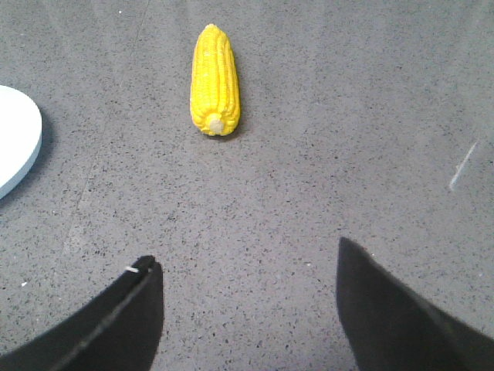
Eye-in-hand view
The corn seen at (214,79) within 20 centimetres of the fingers' ends? Yes or no? Answer: no
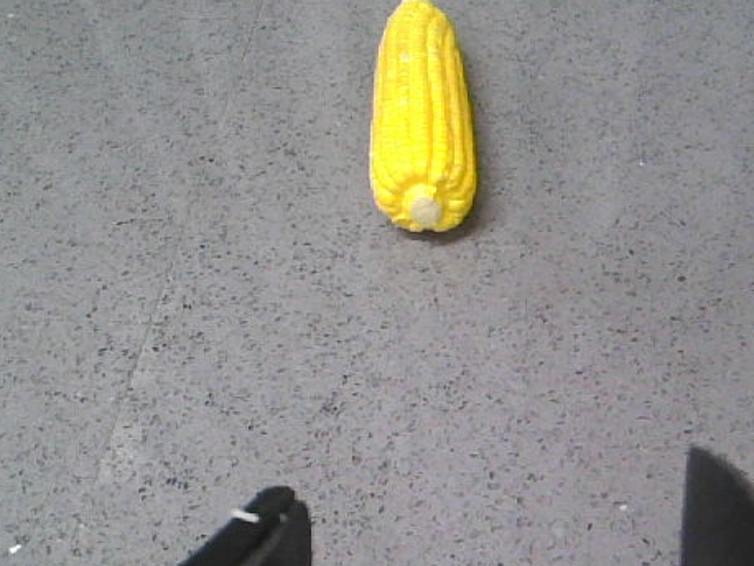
The corn seen at (422,112) within 50 centimetres of the fingers' ends? Yes or no? Answer: yes
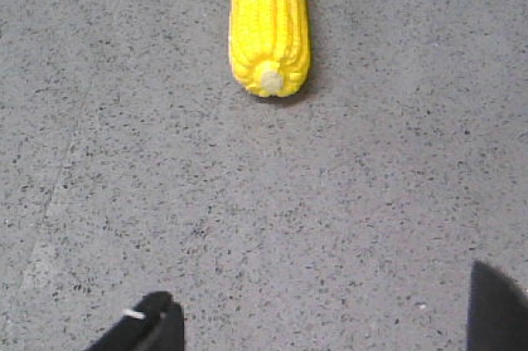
The corn seen at (270,6) within 56 centimetres of the fingers' ends? Yes or no? Answer: yes
